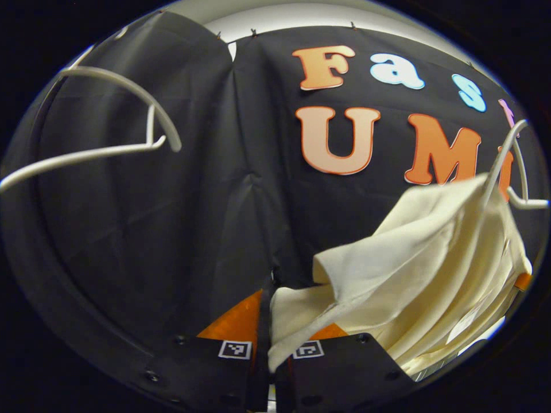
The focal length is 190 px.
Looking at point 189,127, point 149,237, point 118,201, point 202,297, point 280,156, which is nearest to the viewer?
point 118,201

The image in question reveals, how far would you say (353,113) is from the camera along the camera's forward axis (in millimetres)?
610

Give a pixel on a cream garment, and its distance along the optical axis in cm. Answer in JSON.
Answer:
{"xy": [422, 269], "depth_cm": 10.0}

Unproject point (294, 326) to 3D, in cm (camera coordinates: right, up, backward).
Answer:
(1.1, -7.4, -8.0)

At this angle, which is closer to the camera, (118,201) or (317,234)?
(118,201)

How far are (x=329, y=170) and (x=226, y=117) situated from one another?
541 mm

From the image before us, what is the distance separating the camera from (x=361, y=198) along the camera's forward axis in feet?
2.317

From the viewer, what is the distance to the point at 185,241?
1.962ft

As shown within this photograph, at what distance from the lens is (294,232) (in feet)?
3.228

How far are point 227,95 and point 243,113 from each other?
0.464ft

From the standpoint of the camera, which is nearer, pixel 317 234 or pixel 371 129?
pixel 371 129

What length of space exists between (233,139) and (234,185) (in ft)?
0.810

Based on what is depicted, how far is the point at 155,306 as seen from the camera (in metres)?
0.428

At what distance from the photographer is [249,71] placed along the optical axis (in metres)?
0.719

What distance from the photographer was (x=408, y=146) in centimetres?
54.8

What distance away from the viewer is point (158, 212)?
19.34 inches

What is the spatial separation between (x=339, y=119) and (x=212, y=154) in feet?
1.820

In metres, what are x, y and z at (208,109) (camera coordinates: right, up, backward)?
(-0.278, 0.464, -0.638)

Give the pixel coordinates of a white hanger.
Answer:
[497,163]
